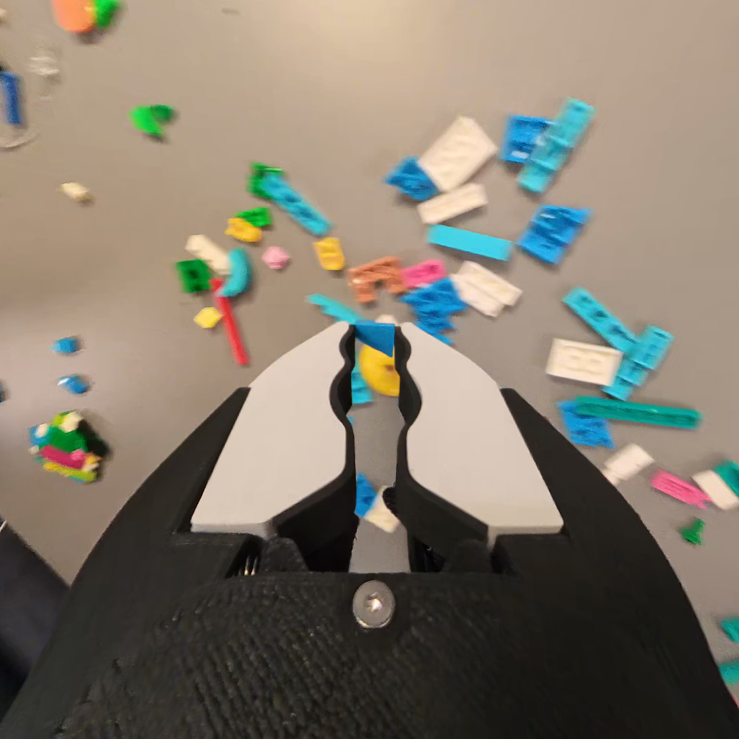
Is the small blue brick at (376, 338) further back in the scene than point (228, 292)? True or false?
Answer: false
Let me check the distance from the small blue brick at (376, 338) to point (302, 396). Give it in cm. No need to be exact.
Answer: 6 cm
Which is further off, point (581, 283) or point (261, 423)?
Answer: point (581, 283)
